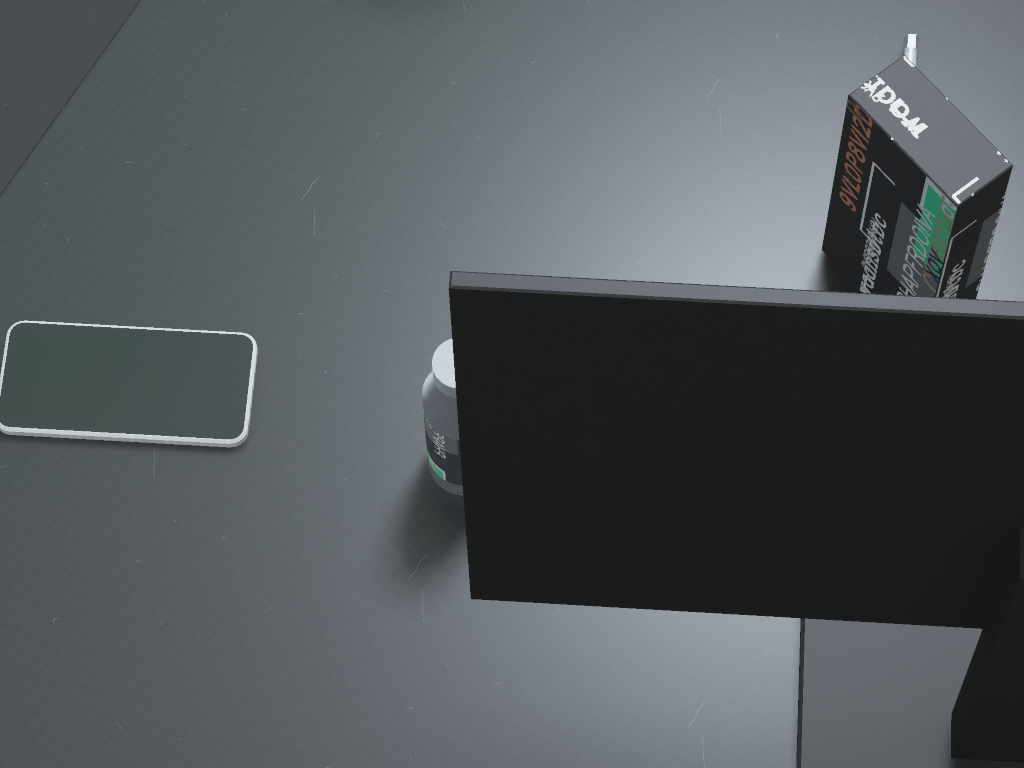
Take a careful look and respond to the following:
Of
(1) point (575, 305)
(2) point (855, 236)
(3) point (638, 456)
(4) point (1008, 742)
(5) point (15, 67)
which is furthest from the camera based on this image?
(5) point (15, 67)

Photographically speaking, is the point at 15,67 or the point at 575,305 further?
the point at 15,67

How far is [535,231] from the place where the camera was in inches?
70.59

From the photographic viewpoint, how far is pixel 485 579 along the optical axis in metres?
1.521

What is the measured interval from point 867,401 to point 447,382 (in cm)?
36.1

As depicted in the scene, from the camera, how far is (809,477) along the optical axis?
54.24 inches

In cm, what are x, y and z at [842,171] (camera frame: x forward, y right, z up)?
(169.0, 18.3, 11.8)

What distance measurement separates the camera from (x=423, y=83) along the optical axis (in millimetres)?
1836

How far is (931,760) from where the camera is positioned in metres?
1.644

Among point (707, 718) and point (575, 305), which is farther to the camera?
point (707, 718)

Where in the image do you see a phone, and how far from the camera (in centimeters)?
(127, 383), 174.6 centimeters

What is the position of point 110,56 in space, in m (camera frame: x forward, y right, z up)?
(1.847, -0.243, 0.198)

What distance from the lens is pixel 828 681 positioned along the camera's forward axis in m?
1.663

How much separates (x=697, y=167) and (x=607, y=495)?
0.441m

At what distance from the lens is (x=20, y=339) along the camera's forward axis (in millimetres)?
1759

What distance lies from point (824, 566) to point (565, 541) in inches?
4.97

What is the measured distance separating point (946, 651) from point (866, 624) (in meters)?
0.046

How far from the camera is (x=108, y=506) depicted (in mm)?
1723
